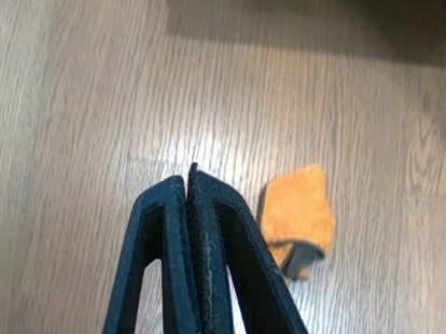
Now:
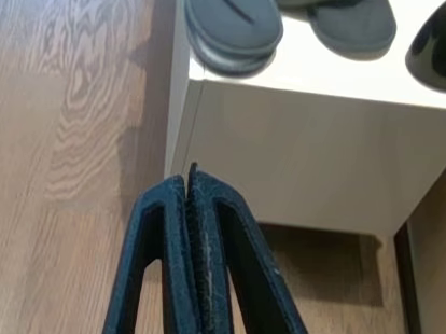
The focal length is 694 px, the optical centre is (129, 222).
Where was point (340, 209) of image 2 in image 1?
out of view
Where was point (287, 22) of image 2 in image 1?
out of view
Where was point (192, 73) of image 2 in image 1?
out of view
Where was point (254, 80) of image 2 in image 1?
out of view
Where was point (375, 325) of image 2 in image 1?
out of view
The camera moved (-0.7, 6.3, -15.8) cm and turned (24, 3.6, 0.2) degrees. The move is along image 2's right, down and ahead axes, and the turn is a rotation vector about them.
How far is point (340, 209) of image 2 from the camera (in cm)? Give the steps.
Same point in image 1: out of view, so can't triangulate
Estimated depth ≈ 106.5 cm
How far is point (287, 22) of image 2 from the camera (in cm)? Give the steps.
Same point in image 1: out of view, so can't triangulate
Estimated depth ≈ 91.9 cm
